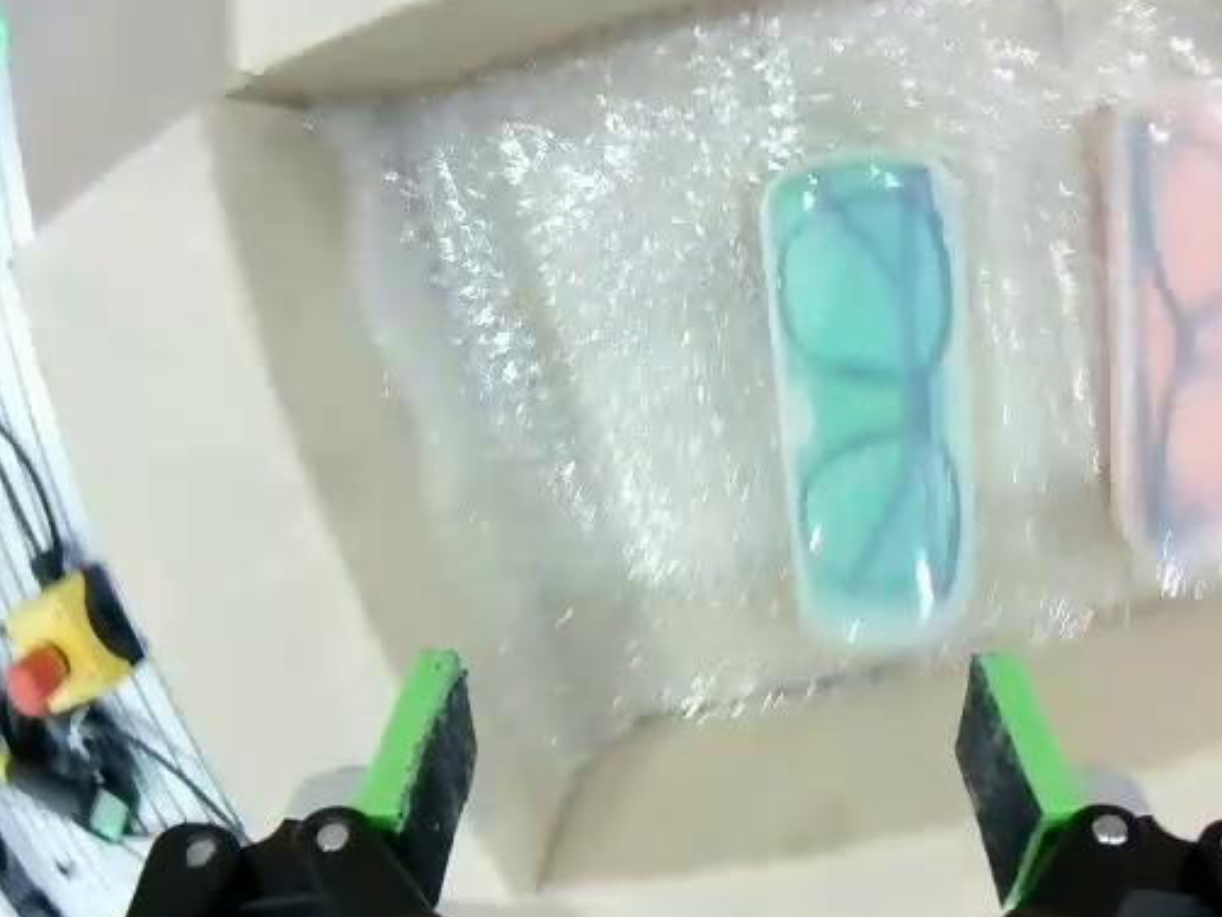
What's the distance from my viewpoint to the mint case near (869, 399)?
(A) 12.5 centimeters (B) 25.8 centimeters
B
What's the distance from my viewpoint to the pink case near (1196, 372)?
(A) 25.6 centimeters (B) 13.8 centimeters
A
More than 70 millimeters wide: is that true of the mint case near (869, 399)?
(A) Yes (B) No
B
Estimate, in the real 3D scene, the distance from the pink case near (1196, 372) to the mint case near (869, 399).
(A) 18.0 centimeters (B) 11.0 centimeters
B
